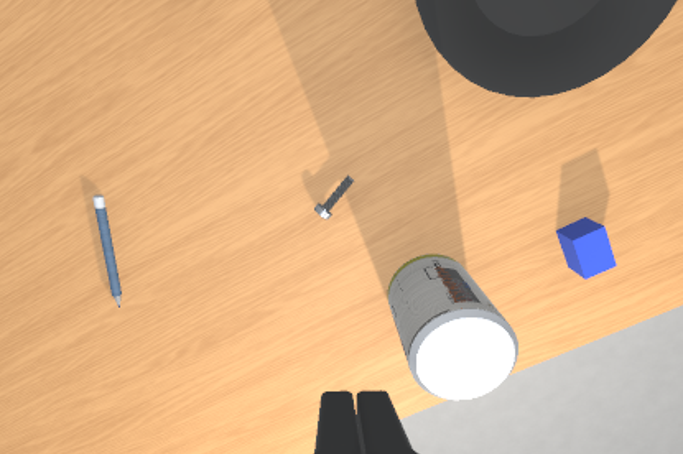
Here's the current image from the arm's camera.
**Question:** What lateral offset do the fingertips have to make up to be aligned with the pen?
**Answer:** Left: 185 mm

**Question:** left or right of the gripper, the block?
**Answer:** Right

**Question:** If the jaws kept going straight ahead, would they pass within 40 mm of the can? Return a boolean.
**Answer:** False

**Question:** The gripper needs to line up with the spot at pixel (509, 198); what side-to-side move does that take?
**Answer:** Right: 155 mm

**Question:** Is the bolt or the spot at pixel (185, 78) nearer my end effector?
**Answer:** The bolt

**Question:** What planar nudge makes the fingers point straight at the spot at pixel (606, 89)?
**Answer:** Right: 212 mm; up: 92 mm

